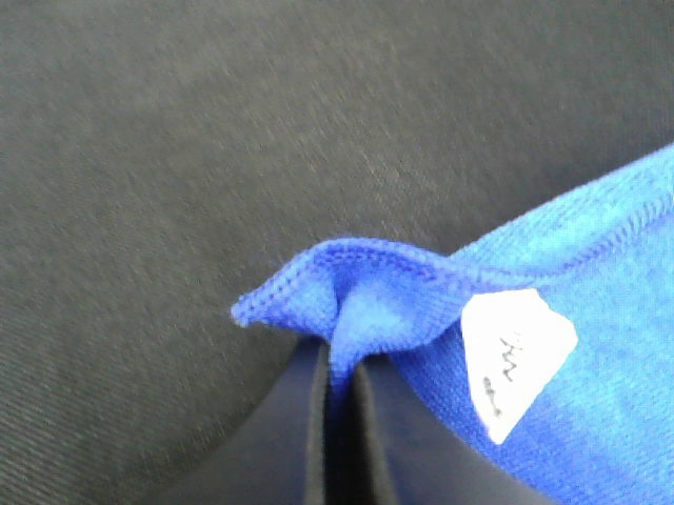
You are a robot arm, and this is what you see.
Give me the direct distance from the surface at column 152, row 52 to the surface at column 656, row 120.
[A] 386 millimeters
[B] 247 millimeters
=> B
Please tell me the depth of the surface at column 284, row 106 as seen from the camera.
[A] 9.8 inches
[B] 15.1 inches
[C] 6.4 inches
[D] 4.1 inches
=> A
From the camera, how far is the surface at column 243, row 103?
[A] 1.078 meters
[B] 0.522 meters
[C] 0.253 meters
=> C
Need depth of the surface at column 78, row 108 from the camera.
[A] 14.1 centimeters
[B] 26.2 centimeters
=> B
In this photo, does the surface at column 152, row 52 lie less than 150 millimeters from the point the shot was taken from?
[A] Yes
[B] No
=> B
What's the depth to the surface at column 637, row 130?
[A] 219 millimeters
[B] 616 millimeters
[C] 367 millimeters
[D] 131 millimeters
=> A
